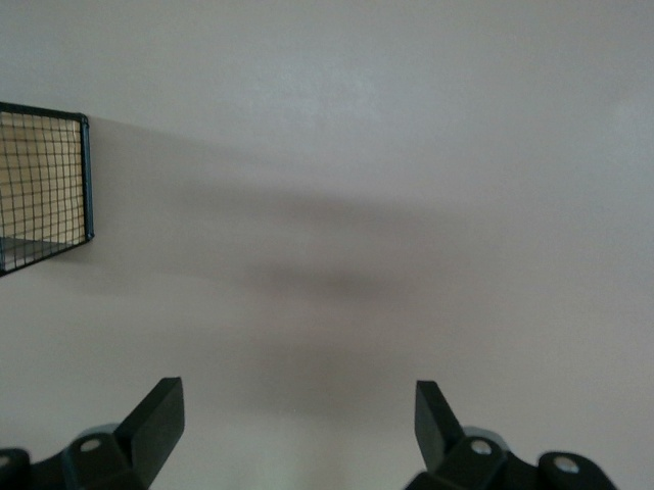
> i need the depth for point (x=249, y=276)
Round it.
The z-distance from the camera to point (x=249, y=276) is 21 inches.
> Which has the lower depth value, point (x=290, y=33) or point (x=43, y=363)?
Point (x=290, y=33) and point (x=43, y=363) differ in depth, and the closer of them is point (x=290, y=33).
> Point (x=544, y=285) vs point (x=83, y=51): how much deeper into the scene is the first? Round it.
From the viewpoint, point (x=544, y=285) is farther than point (x=83, y=51) by approximately 3 inches.
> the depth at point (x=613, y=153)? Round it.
The camera is separated from point (x=613, y=153) by 19 inches.
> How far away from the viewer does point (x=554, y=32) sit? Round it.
The photo places point (x=554, y=32) at a depth of 18 inches.
